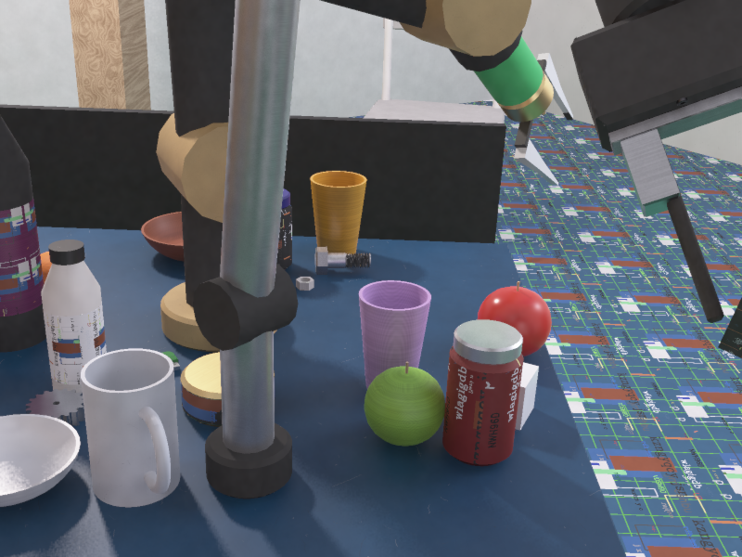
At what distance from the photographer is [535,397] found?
33.05 inches

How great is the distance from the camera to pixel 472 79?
5.205 m

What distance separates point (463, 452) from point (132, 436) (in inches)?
10.56

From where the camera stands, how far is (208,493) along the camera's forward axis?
68.6cm

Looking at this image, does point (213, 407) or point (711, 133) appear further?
point (711, 133)

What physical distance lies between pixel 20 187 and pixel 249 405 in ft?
1.166

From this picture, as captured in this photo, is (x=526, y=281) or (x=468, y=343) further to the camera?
(x=526, y=281)

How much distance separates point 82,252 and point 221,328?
0.216m

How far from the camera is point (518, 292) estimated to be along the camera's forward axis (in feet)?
2.929

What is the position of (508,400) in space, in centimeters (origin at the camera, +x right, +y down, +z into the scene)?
(11.2, 9.9, 70.7)

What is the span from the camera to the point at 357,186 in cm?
110.8

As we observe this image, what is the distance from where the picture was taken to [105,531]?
64.1cm

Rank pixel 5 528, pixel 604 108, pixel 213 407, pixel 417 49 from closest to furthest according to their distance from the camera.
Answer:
1. pixel 604 108
2. pixel 5 528
3. pixel 213 407
4. pixel 417 49

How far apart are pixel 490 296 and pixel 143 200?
70.4cm

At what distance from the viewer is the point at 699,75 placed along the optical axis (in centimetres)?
39.1

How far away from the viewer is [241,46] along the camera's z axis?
54.5 centimetres

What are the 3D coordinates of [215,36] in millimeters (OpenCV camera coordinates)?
(-143, -222, 798)
